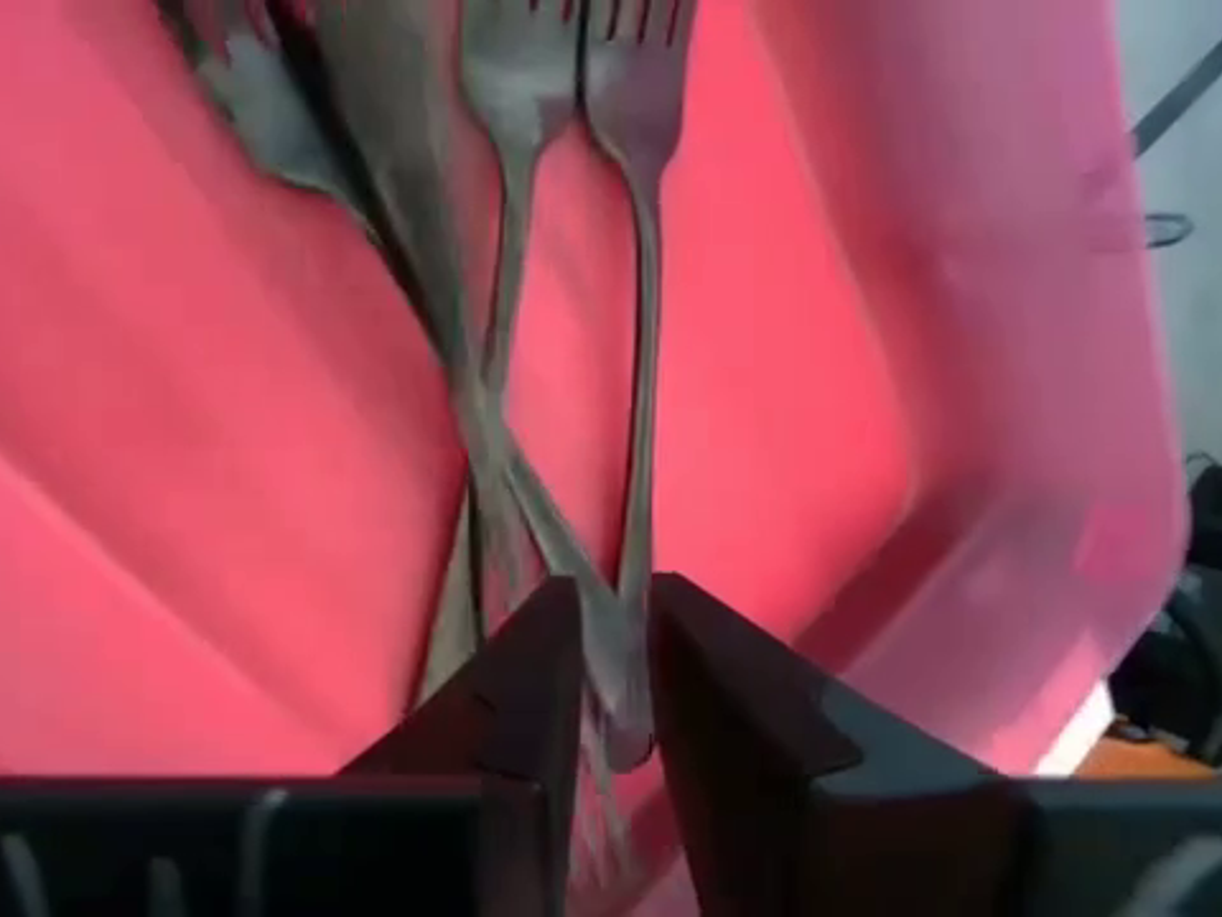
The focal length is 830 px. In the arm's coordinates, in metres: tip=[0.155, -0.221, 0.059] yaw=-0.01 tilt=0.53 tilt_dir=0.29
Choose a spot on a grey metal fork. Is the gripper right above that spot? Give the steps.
Grey metal fork: at (500, 431)
Spot straight below the gripper: (439, 499)
Error right in the image: about 0.011 m
Error up in the image: about 0.013 m
Image right, in the arm's axes = (cos(yaw), sin(yaw)) = (cos(-0.01), sin(-0.01)) = (1.000, -0.010)
Image up, in the arm's axes = (-sin(yaw), cos(yaw)) = (0.010, 1.000)
Move = error right * image right + error up * image up = 0.011 * (1.000, -0.010) + 0.013 * (0.010, 1.000) = (0.011, 0.013) m
Goal = tip + move = (0.155, -0.221) + (0.011, 0.013) = (0.166, -0.208) m
Distance to move = sqrt(0.011^2 + 0.013^2) = 0.017 m
Lined up (within 0.02 m)? 0.017 < 0.02, so yes
